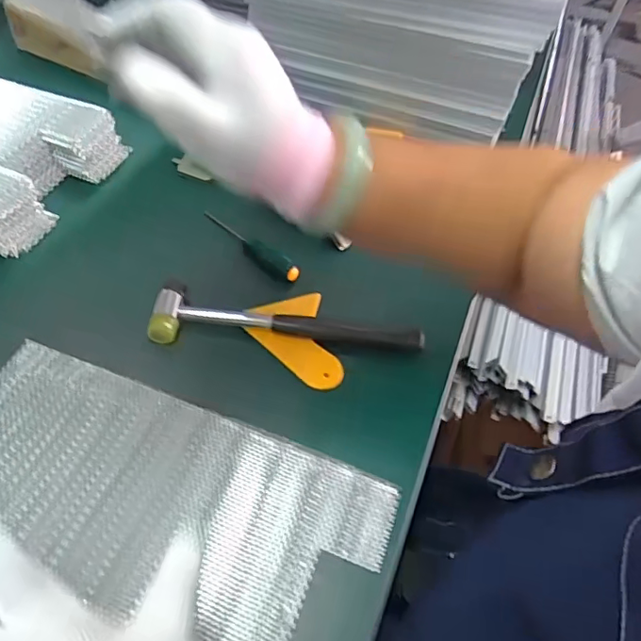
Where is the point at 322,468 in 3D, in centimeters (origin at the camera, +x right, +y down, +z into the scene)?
(0.0, 11.2, 39.8)

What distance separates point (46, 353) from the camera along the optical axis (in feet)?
1.405

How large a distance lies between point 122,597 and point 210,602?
2.16 inches

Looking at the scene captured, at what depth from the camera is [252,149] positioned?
0.935 ft

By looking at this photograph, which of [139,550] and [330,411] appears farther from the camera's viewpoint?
[330,411]

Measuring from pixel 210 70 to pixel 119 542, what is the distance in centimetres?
29.5

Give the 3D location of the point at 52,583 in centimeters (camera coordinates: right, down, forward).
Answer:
(-12.1, 11.8, 22.7)

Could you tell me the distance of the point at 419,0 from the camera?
57.4 cm

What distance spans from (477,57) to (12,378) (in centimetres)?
57.3

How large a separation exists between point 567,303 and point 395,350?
0.152m

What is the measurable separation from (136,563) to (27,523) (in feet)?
0.259

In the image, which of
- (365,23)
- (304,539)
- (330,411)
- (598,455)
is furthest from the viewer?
(365,23)

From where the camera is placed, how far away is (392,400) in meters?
0.464

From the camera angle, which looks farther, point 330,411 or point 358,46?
point 358,46

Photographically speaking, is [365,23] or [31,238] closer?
[31,238]

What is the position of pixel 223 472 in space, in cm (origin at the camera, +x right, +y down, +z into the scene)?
(-7.3, 11.3, 38.5)

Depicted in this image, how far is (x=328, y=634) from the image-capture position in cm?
33.2

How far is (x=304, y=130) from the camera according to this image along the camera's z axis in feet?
1.006

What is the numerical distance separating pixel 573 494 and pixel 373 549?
0.555 ft

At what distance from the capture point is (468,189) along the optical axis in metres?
0.336

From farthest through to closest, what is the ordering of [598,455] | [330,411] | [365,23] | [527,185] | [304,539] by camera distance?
[365,23] > [330,411] > [304,539] > [527,185] > [598,455]

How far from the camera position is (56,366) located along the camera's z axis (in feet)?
1.384

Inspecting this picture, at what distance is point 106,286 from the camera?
51.8 centimetres
